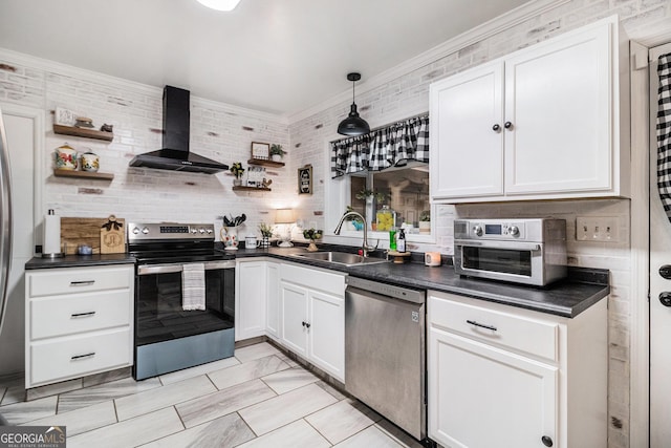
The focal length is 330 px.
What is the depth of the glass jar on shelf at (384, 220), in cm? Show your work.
Edges: (384, 205), (384, 231)
True span ≈ 24.6 cm
Span in the image = 231 - 205 = 26 px
Depth = focal length · true span / span in the image = 330 · 24.6 / 26 = 312.2 cm
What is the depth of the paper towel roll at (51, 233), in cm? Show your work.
Edges: (52, 208), (51, 257)
True span ≈ 38.8 cm
Span in the image = √((52 - 51)² + (257 - 208)²) = 49 px
Depth = focal length · true span / span in the image = 330 · 38.8 / 49 = 261.3 cm
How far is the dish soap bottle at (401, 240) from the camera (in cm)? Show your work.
Edges: (400, 228), (401, 253)
True span ≈ 19.5 cm
Span in the image = √((401 - 400)² + (253 - 228)²) = 25 px
Depth = focal length · true span / span in the image = 330 · 19.5 / 25 = 257.4 cm
